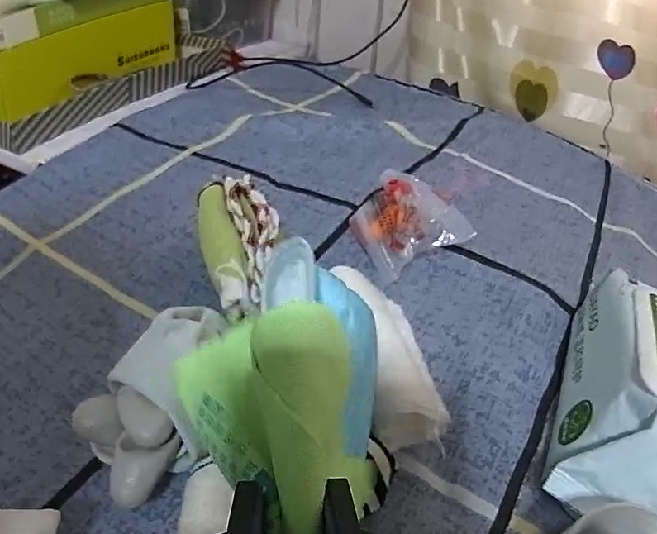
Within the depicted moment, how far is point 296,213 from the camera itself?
1.166 feet

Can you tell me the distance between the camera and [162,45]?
24.52 inches

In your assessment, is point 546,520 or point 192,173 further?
point 192,173

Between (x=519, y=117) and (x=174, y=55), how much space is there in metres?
0.461

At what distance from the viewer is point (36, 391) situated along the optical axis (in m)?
0.222

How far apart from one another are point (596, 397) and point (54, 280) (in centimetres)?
30.7

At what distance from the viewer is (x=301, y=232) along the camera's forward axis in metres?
0.339

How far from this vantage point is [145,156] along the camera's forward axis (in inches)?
16.23

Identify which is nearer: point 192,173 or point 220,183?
point 220,183

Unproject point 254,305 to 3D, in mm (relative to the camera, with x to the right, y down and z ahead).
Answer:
(-34, 17, 232)

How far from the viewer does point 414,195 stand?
0.331 metres

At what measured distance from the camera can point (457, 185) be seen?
0.415 metres

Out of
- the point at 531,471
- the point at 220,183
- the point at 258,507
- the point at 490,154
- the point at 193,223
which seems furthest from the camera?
the point at 490,154

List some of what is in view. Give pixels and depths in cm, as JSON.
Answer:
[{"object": "small snack bag", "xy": [404, 216], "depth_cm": 32.1}, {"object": "green cloth", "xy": [288, 382], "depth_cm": 12.1}]

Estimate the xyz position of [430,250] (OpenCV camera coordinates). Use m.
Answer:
(0.067, -0.012, 0.330)

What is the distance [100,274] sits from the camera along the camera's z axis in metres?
0.294

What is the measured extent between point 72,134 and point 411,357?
1.393ft

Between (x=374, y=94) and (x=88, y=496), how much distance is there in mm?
512
